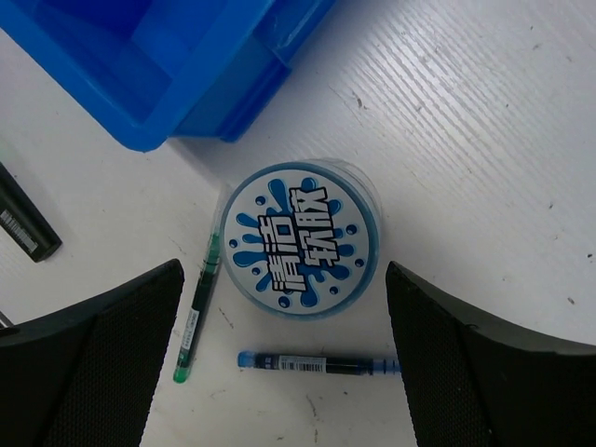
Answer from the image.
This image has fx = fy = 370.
Q1. Which one is closer to the lens, pixel 262,166 or pixel 432,80, in this image?
A1. pixel 432,80

Q2. Pixel 318,211 nearer to the lens than pixel 386,60? Write 1 for yes and 0 for no.
A2. 1

Q3. How far does the camera sit from pixel 370,231 (inches)? Leave out the unit.
A3. 5

Q4. For my depth test, please say which of pixel 294,360 and pixel 578,93 is the farther object.
A4. pixel 294,360

Q5. Now find how far pixel 318,211 is from pixel 262,166. Report lengths in inches. Leave out the unit.
A5. 3

Q6. Tell me how far it is between pixel 370,231 and pixel 578,93. Report lengths in inches. Leave out the unit.
A6. 5

